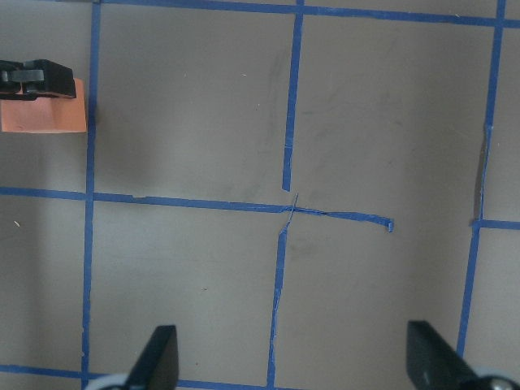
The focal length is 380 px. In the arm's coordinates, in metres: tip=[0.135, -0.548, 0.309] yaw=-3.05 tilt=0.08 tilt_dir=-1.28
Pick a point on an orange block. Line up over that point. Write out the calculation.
Orange block: pixel (44, 114)
Spot straight below the gripper: (277, 235)
Gap right in the image ≈ -0.241 m
Gap up in the image ≈ 0.142 m
Image right, in the arm's axes = (cos(yaw), sin(yaw)) = (cos(-3.05), sin(-3.05)) = (-0.996, -0.091)
Image up, in the arm's axes = (-sin(yaw), cos(yaw)) = (0.091, -0.996)
Move = gap right * image right + gap up * image up = -0.241 * (-0.996, -0.091) + 0.142 * (0.091, -0.996) = (0.253, -0.120) m
Goal = tip + move = (0.135, -0.548) + (0.253, -0.120) = (0.388, -0.668) m
Distance to move = sqrt(0.253^2 + (-0.120)^2) = 0.280 m
Already lined up (within 0.02 m)? 0.280 >= 0.02, so no
